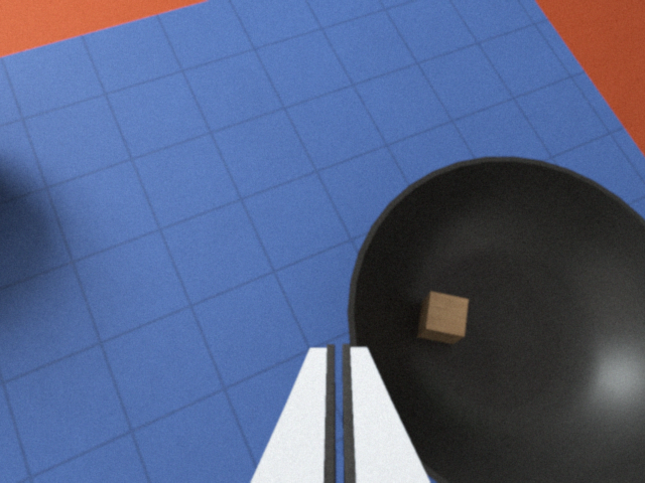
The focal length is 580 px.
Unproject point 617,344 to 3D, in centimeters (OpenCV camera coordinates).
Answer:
(15.8, 5.6, 30.6)

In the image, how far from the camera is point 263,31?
385 millimetres

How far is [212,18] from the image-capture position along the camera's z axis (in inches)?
15.20

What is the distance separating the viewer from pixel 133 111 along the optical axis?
1.170 feet

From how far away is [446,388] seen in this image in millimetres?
305

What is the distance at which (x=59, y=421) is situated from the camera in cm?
29.1

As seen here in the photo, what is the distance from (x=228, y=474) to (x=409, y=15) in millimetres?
311

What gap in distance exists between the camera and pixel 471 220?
12.75 inches

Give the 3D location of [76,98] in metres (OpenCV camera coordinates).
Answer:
(-0.147, -0.086, 0.357)

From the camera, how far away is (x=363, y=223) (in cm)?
34.1

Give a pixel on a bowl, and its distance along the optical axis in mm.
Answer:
[540,327], 321 mm

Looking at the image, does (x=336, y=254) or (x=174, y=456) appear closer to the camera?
(x=174, y=456)

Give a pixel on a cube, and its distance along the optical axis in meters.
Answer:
(442, 318), 0.297 meters

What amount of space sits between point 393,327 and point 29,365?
18.4 centimetres

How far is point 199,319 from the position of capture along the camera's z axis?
12.36 inches

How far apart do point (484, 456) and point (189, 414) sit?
0.482ft

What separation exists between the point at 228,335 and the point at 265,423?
4.9 cm

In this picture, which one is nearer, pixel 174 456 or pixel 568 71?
pixel 174 456
